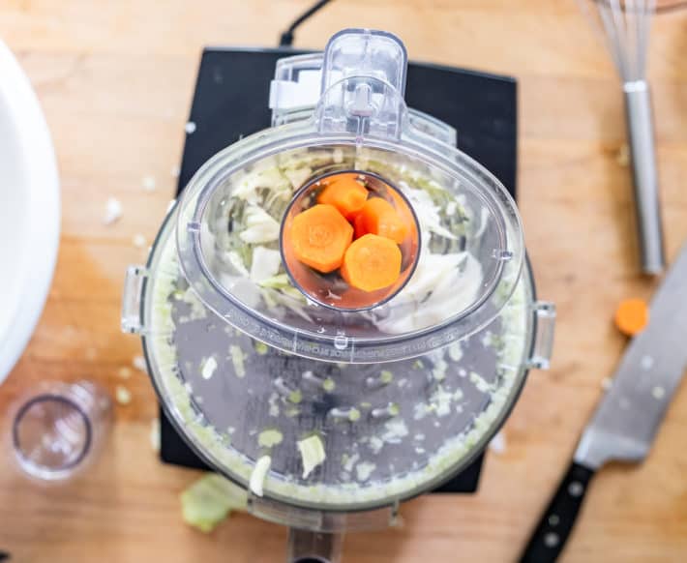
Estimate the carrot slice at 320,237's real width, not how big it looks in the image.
0.030 meters
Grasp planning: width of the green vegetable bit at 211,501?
0.038 meters
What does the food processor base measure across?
0.188 meters
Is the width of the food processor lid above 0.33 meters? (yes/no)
no
